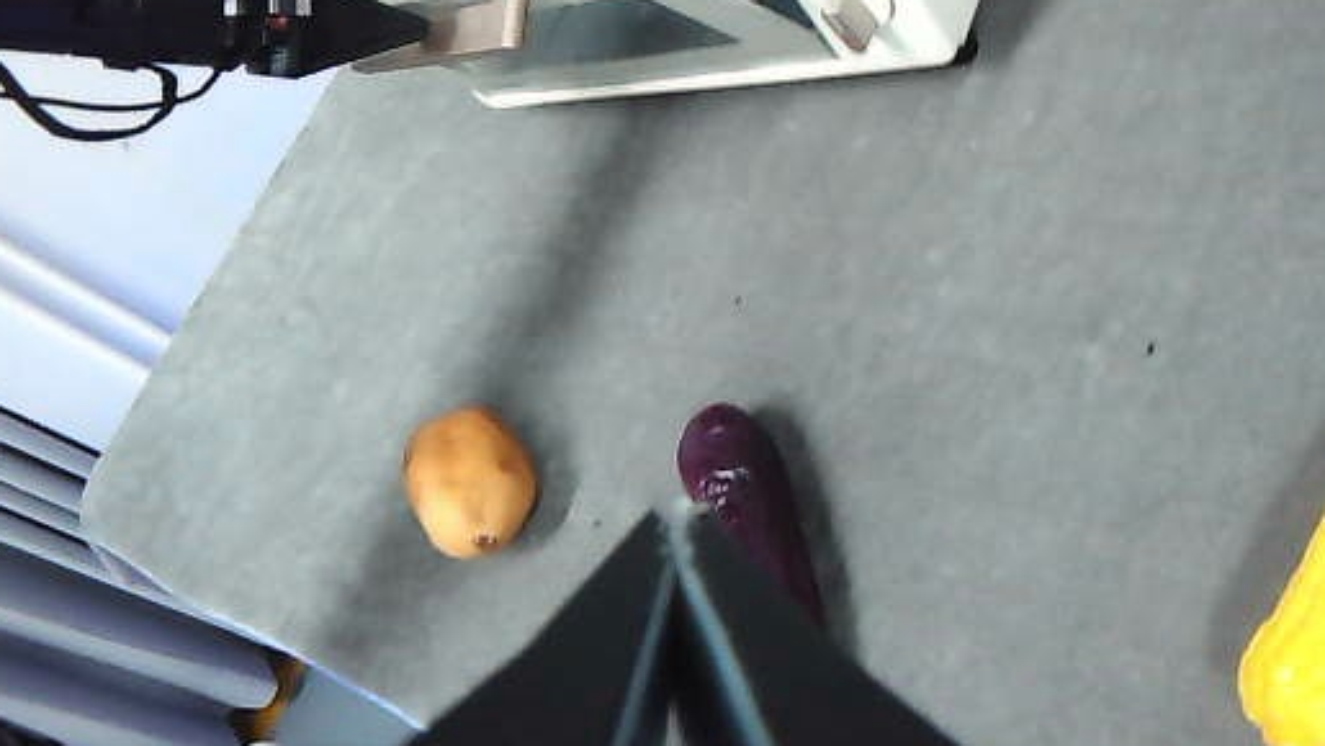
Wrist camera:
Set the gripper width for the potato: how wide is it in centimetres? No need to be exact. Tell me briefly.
It measures about 6 centimetres.

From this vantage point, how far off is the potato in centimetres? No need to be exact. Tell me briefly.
I'd say 59 centimetres.

